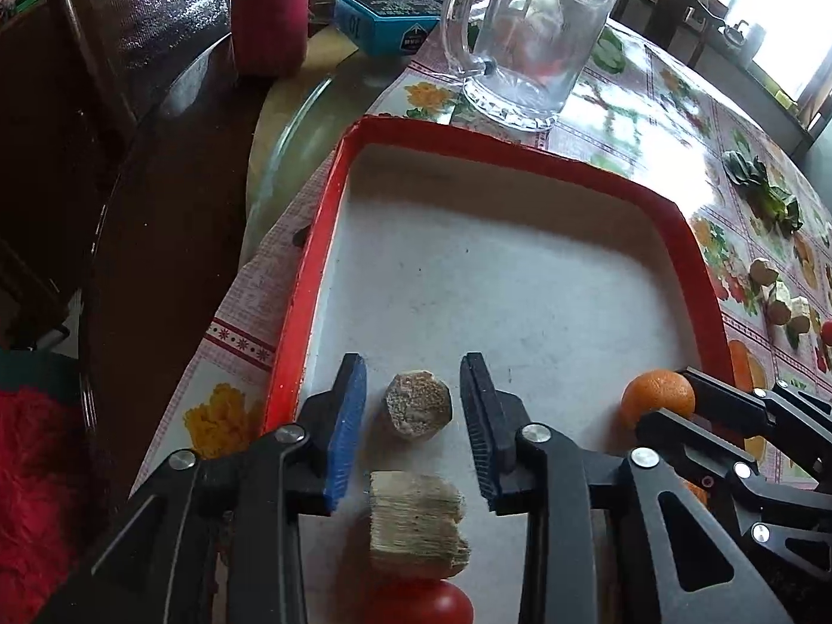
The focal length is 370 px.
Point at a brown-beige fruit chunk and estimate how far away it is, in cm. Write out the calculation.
Pixel: (418, 404)
Edges: (386, 410), (451, 399)
Size in the image = sqrt((451 - 386)^2 + (410 - 399)^2) = 66 px
True size ≈ 2.1 cm
Distance = focal length * true size / size in the image = 370 * 2.1 / 66 = 11.8 cm
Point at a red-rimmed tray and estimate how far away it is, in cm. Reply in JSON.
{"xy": [678, 236], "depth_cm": 18.4}
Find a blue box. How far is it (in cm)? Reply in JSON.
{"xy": [389, 21], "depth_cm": 24.6}
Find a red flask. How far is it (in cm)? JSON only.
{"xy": [269, 3], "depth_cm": 22.4}
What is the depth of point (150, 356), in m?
0.144
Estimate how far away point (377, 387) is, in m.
0.131
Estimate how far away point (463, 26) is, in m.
0.177
